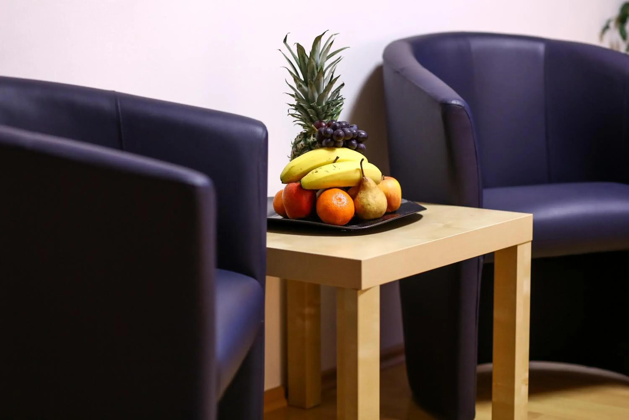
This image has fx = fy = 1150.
true width of the pineapple near column 312, row 90 (meters) ... 0.10
required jaw opening for the yellow banana near column 316, row 162 (meters) ... 0.03
the bunch of bananas near column 329, row 169 tip-to-tip length (meters) ... 0.16
length of the fruit arrangement near column 328, row 148 (meters) ... 0.32
